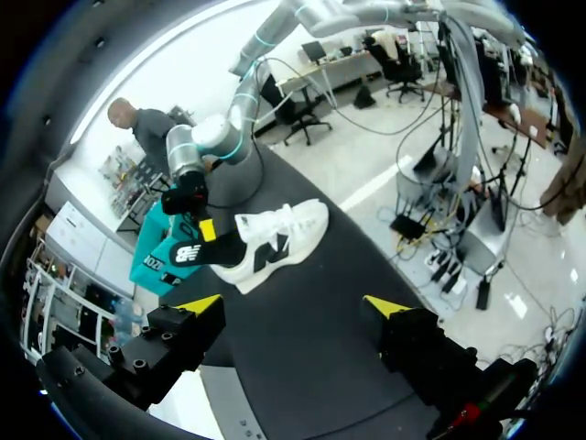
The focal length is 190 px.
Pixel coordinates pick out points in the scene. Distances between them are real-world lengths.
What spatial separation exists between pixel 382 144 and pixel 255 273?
1869 millimetres

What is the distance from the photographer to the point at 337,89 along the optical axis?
3050mm

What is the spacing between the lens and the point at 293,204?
547 millimetres

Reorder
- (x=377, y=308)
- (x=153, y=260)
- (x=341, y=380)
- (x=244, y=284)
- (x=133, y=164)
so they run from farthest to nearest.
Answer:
(x=133, y=164)
(x=153, y=260)
(x=244, y=284)
(x=341, y=380)
(x=377, y=308)

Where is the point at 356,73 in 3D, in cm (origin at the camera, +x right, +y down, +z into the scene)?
(129.0, -310.0, 292.0)

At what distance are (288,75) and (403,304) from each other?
3567mm

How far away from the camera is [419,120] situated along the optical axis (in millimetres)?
1685

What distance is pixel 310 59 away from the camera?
223.1cm

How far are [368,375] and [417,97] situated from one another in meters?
3.29

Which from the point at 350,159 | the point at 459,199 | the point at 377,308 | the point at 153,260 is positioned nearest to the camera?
the point at 377,308

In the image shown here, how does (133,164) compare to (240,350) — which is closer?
(240,350)

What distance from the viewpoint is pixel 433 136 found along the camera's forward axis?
1.46m

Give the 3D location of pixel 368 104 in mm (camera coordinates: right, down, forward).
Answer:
(1087, -1743, 2270)

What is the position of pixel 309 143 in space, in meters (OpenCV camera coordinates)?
(0.197, -0.992, 2.208)

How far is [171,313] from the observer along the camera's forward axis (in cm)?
6.5

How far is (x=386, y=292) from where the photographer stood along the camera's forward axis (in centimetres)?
30.4

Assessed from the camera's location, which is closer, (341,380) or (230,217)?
(341,380)

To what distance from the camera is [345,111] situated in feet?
8.05

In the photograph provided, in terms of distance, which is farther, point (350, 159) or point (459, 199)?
point (350, 159)

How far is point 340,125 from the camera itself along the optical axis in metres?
2.25

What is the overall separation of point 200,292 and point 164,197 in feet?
0.99

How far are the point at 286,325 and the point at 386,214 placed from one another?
1.02 m

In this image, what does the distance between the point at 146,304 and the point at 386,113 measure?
4148mm
